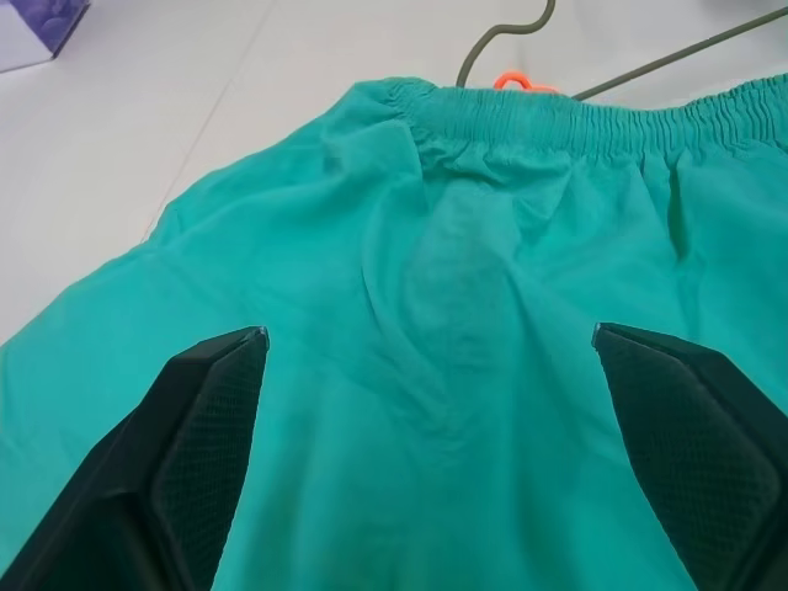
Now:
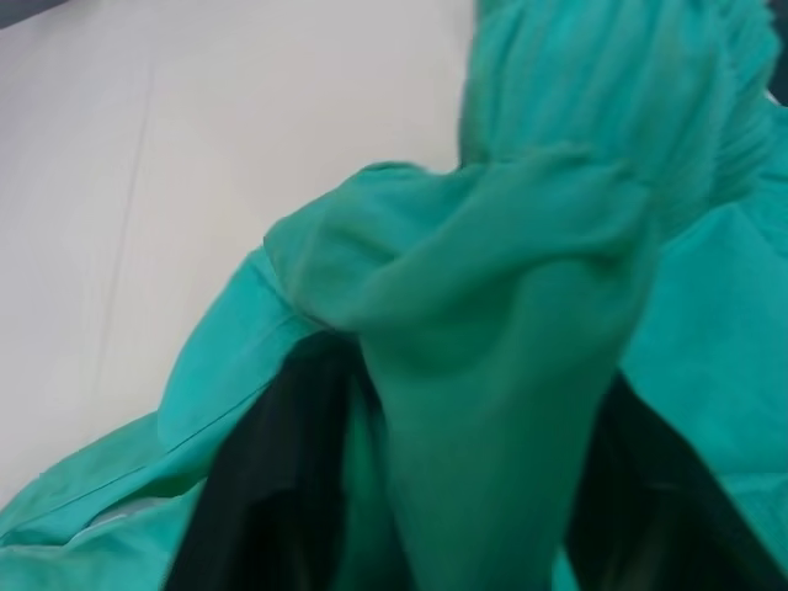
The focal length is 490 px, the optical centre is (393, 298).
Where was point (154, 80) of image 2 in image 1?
[262, 27]
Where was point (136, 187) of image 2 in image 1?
[212, 116]
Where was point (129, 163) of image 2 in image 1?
[214, 93]
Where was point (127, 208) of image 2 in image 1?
[198, 133]
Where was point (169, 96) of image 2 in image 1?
[270, 44]
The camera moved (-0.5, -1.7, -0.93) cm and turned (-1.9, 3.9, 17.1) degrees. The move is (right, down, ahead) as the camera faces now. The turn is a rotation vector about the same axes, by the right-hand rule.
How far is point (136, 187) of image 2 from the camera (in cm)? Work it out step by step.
Match in image 1: (212, 116)
Lens distortion: small
With the camera's turn undone = (212, 116) rotated by (1.9, -3.9, -17.1) degrees = (121, 161)
Disparity in y = 161 - 187 = -26 px
Pixels from centre = 161 - 298 = -137 px
Depth = (focal length * move down - pixels from centre * move ahead) / disparity = (490 * (-1.7) - (-137) * (-0.93)) / (-26) = (-833 - 127.41) / (-26) = -960.41 / (-26) = 36.9 cm
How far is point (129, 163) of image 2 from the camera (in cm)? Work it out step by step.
Match in image 1: (214, 93)
Lens distortion: small
With the camera's turn undone = (214, 93) rotated by (1.9, -3.9, -17.1) degrees = (115, 137)
Disparity in y = 137 - 163 = -26 px
Pixels from centre = 137 - 298 = -161 px
Depth = (focal length * move down - pixels from centre * move ahead) / disparity = (490 * (-1.7) - (-161) * (-0.93)) / (-26) = (-833 - 149.73) / (-26) = -982.73 / (-26) = 37.8 cm
